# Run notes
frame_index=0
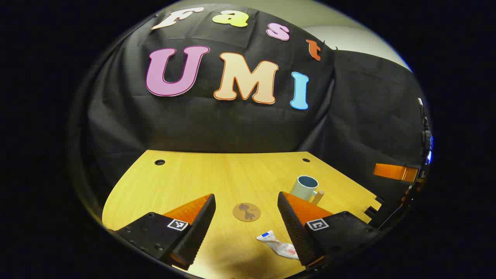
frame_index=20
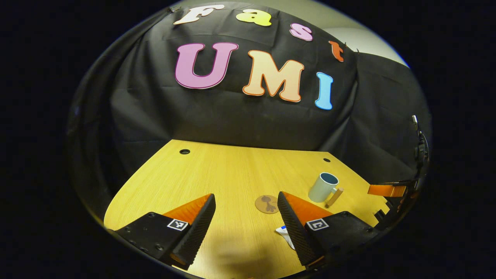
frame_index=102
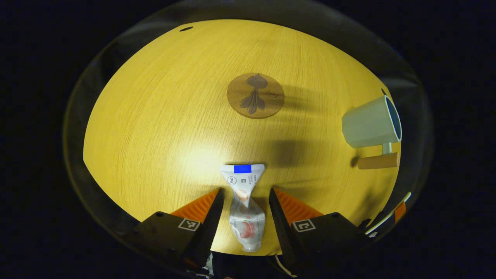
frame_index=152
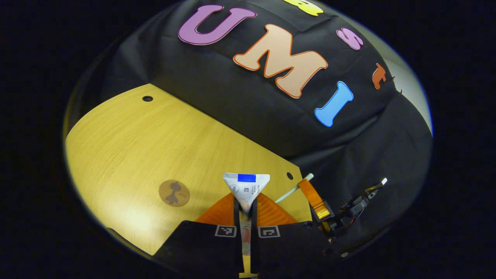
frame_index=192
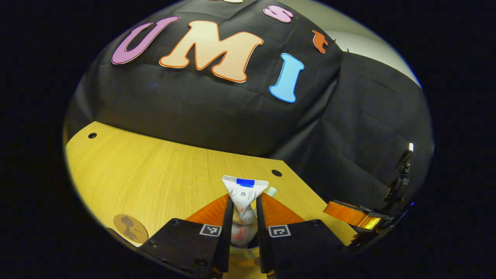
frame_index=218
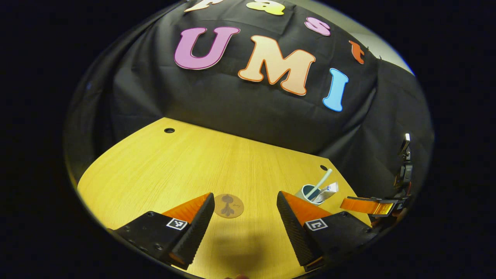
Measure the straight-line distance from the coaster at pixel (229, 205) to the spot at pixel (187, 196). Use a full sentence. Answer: The coaster at pixel (229, 205) and the spot at pixel (187, 196) sit about 4.4 inches from each other.
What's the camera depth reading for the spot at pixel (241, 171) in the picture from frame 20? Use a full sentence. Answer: The spot at pixel (241, 171) in the picture from frame 20 is at a depth of 19.7 inches.
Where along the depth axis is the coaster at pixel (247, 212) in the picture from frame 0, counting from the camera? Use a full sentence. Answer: The camera is separated from the coaster at pixel (247, 212) in the picture from frame 0 by 13.0 inches.
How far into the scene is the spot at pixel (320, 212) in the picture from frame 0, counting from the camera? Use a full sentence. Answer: The range from the camera to the spot at pixel (320, 212) in the picture from frame 0 is 3.3 inches.
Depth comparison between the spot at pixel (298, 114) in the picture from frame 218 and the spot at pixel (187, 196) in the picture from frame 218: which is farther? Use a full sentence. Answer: Between the spot at pixel (298, 114) in the picture from frame 218 and the spot at pixel (187, 196) in the picture from frame 218, the object deeper in the scene is the spot at pixel (298, 114) in the picture from frame 218.
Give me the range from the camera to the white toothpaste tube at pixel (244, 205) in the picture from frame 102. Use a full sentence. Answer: Looking through the camera, the white toothpaste tube at pixel (244, 205) in the picture from frame 102 is about 4.7 inches away.
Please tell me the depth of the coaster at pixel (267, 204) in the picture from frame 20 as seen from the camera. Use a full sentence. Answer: The camera is separated from the coaster at pixel (267, 204) in the picture from frame 20 by 13.7 inches.
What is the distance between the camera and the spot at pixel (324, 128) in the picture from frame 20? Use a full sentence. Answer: Judging by eye, the spot at pixel (324, 128) in the picture from frame 20 is 30.5 inches from the camera.
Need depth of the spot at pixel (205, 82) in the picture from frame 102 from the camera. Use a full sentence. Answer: The distance from the camera to the spot at pixel (205, 82) in the picture from frame 102 is 5.8 inches.
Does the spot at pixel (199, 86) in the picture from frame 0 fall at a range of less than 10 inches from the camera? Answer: no
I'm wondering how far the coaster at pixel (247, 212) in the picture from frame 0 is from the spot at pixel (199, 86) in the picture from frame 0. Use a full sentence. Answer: The real-world distance between the spot at pixel (199, 86) in the picture from frame 0 and the coaster at pixel (247, 212) in the picture from frame 0 is approximately 24.9 inches.
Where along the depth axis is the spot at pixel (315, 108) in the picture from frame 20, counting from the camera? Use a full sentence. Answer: The depth of the spot at pixel (315, 108) in the picture from frame 20 is 27.5 inches.
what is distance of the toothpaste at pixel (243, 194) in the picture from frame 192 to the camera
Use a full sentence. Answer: The toothpaste at pixel (243, 194) in the picture from frame 192 sits 4.9 inches from the camera.
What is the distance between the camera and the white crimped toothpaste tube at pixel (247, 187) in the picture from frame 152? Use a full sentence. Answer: The white crimped toothpaste tube at pixel (247, 187) in the picture from frame 152 has a depth from the camera of 4.6 inches.
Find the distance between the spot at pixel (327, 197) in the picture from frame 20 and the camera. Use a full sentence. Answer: Looking through the camera, the spot at pixel (327, 197) in the picture from frame 20 is about 14.1 inches away.
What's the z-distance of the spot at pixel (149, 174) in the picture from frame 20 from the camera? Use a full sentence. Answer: The spot at pixel (149, 174) in the picture from frame 20 is at a depth of 13.4 inches.
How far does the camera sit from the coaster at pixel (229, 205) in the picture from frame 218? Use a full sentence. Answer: The estimated depth of the coaster at pixel (229, 205) in the picture from frame 218 from the camera is 11.0 inches.
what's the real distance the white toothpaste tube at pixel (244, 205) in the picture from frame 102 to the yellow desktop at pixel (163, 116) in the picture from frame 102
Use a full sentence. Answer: The distance separating the white toothpaste tube at pixel (244, 205) in the picture from frame 102 and the yellow desktop at pixel (163, 116) in the picture from frame 102 is roughly 6.5 inches.
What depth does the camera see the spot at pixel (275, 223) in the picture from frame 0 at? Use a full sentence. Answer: Seen from the camera, the spot at pixel (275, 223) in the picture from frame 0 lies at a depth of 11.6 inches.
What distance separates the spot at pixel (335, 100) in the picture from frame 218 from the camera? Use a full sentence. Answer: Along the camera's viewing axis, the spot at pixel (335, 100) in the picture from frame 218 is 22.1 inches out.
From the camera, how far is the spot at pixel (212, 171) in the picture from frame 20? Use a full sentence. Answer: The spot at pixel (212, 171) in the picture from frame 20 has a depth from the camera of 18.3 inches.
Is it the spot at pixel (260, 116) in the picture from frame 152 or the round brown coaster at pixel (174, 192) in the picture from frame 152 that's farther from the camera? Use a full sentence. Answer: Of the pair the spot at pixel (260, 116) in the picture from frame 152 and the round brown coaster at pixel (174, 192) in the picture from frame 152, the one farther out is the spot at pixel (260, 116) in the picture from frame 152.
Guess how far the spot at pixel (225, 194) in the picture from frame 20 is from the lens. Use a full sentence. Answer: The spot at pixel (225, 194) in the picture from frame 20 sits 14.2 inches from the camera.
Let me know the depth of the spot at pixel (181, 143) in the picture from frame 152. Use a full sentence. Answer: The spot at pixel (181, 143) in the picture from frame 152 has a depth from the camera of 15.6 inches.
